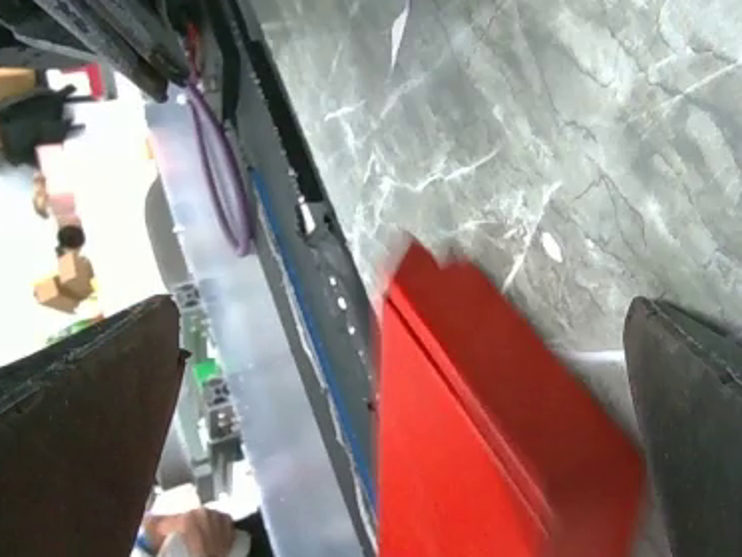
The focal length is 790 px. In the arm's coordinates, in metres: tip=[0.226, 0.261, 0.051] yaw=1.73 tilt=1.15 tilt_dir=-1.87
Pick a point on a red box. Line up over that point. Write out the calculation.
Red box: at (510, 480)
Going straight down, the gripper lands at: (587, 266)
Offset right in the image ≈ 0.012 m (as if seen from straight overhead; perspective puts the point's pixel left of the landing spot)
Offset up in the image ≈ -0.039 m
Image right, in the arm's axes = (cos(yaw), sin(yaw)) = (cos(1.73), sin(1.73)) = (-0.159, 0.987)
Image up, in the arm's axes = (-sin(yaw), cos(yaw)) = (-0.987, -0.159)
Move = offset right · image right + offset up · image up = 0.012 · (-0.159, 0.987) + (-0.039) · (-0.987, -0.159) = (0.037, 0.018) m
New position = tip + move = (0.226, 0.261) + (0.037, 0.018) = (0.263, 0.279) m
Distance to move = √(0.037² + 0.018²) = 0.041 m
Lined up to begin with (within 0.02 m)? 0.041 ≥ 0.02, so no
